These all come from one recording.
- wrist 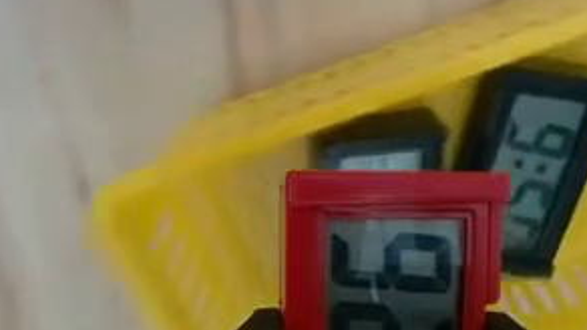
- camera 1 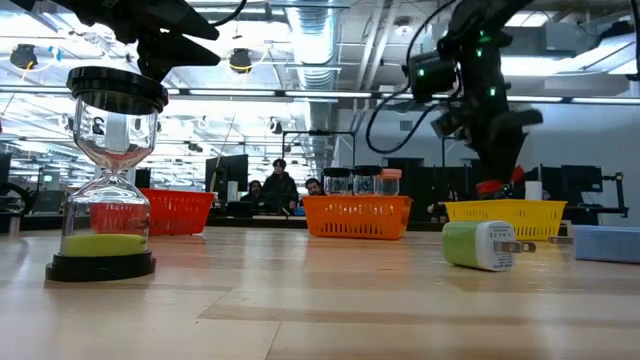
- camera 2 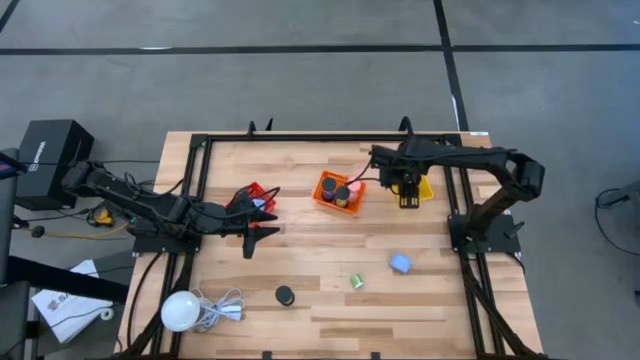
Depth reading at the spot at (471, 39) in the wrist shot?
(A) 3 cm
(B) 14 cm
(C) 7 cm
B
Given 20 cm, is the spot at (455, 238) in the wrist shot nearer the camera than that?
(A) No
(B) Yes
B
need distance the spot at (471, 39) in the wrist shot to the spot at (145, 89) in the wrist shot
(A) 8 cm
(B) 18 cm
A
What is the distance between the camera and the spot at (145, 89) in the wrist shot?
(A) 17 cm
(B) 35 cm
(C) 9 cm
A
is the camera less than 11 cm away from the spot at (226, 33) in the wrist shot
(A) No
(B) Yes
A
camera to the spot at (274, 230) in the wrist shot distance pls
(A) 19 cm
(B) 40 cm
A
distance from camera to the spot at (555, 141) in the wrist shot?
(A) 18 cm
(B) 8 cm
A
